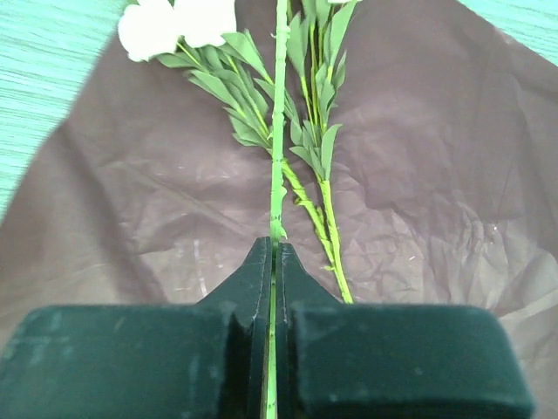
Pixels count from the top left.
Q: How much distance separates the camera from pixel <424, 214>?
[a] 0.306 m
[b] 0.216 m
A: a
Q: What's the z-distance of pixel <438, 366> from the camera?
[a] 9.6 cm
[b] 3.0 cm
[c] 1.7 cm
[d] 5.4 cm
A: b
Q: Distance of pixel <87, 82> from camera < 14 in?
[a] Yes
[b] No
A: a
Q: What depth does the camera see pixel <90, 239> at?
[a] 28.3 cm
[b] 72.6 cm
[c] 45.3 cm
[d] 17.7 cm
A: a
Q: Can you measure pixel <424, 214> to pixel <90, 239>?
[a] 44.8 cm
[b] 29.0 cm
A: b
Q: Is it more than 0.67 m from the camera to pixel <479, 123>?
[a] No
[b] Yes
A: a
